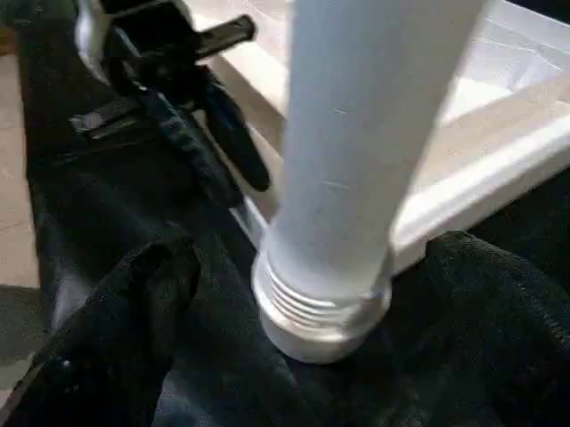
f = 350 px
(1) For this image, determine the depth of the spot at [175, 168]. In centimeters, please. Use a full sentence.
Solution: Along the camera's viewing axis, the spot at [175, 168] is 24.1 cm out.
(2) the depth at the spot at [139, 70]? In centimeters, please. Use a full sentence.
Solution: The estimated depth of the spot at [139, 70] from the camera is 18.0 cm.
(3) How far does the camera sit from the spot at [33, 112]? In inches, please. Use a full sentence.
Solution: The depth of the spot at [33, 112] is 10.7 in.
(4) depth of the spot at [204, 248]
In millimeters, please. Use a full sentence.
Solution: In camera coordinates, the spot at [204, 248] has a depth of 201 mm.
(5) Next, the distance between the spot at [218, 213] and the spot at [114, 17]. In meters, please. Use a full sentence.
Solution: The estimated distance from the spot at [114, 17] to the spot at [218, 213] is 0.123 m.
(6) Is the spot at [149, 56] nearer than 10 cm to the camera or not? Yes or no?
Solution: No.
